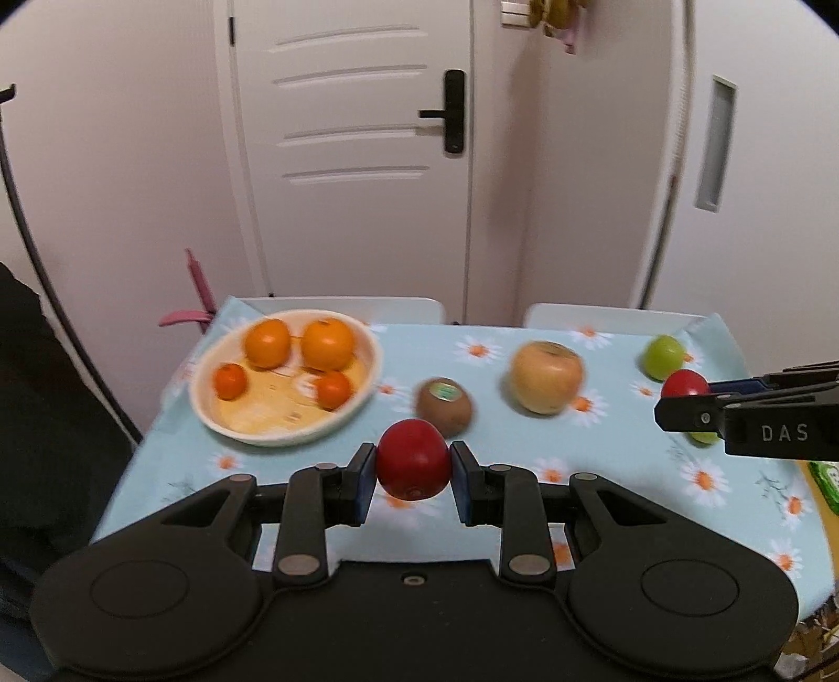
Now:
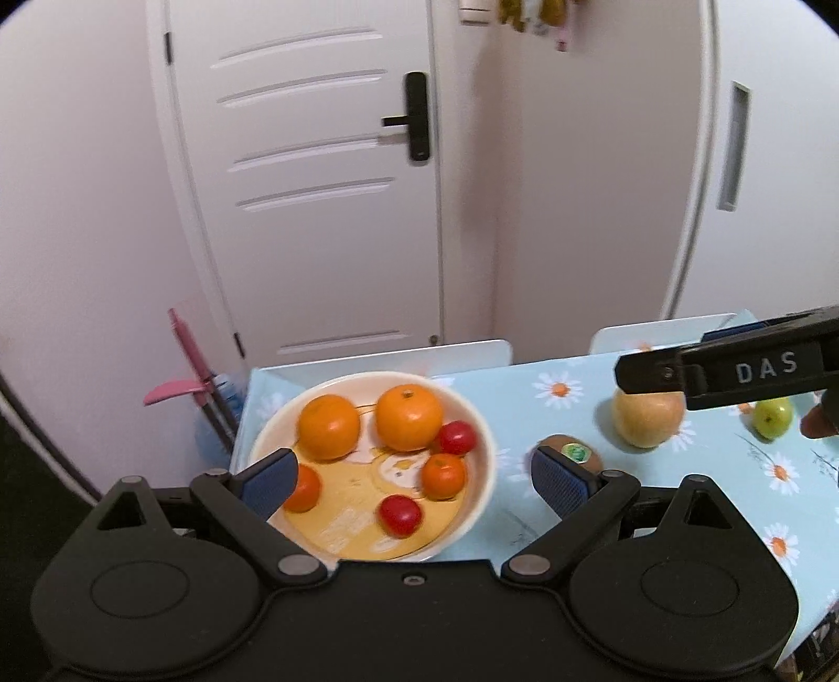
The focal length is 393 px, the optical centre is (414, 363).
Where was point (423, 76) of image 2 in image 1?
[462, 74]
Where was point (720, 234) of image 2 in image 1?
[699, 235]
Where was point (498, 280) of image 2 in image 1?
[521, 276]
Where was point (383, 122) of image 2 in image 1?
[421, 114]
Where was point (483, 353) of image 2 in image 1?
[418, 309]
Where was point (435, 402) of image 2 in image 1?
[349, 334]
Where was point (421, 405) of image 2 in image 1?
[337, 335]
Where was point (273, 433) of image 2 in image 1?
[227, 343]
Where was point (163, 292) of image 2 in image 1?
[206, 246]
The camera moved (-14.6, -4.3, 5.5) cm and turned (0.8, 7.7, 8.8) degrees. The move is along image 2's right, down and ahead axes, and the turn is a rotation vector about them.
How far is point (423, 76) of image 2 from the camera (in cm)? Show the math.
In image 1: (462, 74)
Lens distortion: too large to triangulate
Estimated depth ≈ 90.3 cm
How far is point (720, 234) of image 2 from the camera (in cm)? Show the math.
In image 1: (699, 235)
Lens distortion: too large to triangulate
Estimated depth ≈ 44.1 cm
